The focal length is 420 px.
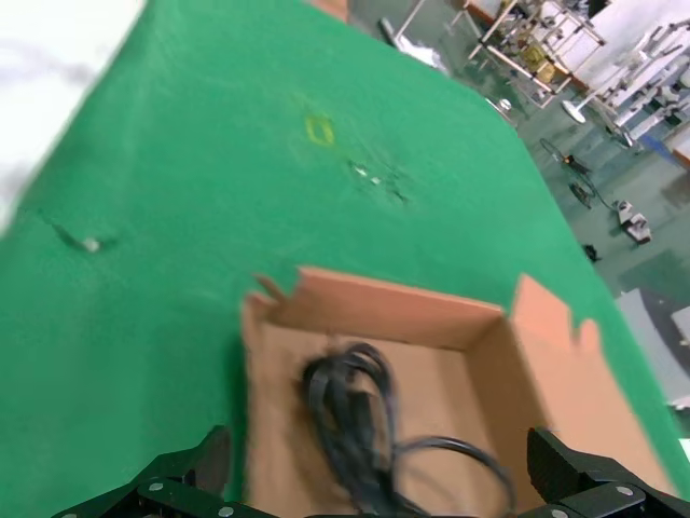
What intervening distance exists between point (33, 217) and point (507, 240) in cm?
47.2

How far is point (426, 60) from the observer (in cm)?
335.7

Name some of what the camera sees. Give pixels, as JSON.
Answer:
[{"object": "cords", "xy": [347, 410]}]

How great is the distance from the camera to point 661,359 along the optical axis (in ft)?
5.986

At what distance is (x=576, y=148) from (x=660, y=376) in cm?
291.6

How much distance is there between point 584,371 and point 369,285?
11.97 inches

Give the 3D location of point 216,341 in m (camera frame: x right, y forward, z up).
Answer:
(-0.079, 0.254, -0.048)

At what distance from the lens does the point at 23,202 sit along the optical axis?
0.230 metres

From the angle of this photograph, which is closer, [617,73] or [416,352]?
[416,352]

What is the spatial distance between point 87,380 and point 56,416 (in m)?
0.020

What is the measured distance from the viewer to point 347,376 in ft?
0.774

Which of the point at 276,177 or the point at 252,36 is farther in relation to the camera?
the point at 252,36

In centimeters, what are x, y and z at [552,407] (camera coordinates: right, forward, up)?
(15.1, 30.9, -10.7)

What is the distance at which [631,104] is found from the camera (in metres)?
4.906

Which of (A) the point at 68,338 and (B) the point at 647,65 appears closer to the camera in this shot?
(A) the point at 68,338

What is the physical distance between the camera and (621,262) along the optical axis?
2.980 meters

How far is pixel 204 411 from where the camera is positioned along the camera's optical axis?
22.7 cm

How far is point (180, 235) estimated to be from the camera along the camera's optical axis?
0.926 feet
